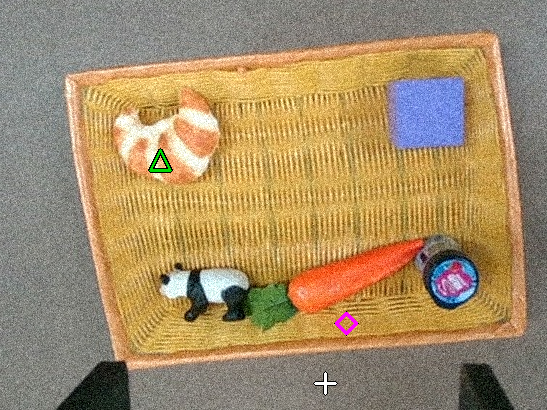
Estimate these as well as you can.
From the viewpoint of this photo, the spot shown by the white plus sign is 609 millimetres away.
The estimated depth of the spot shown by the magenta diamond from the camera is 557 millimetres.
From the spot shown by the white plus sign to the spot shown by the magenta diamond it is 92 millimetres.
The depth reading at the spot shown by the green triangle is 538 millimetres.
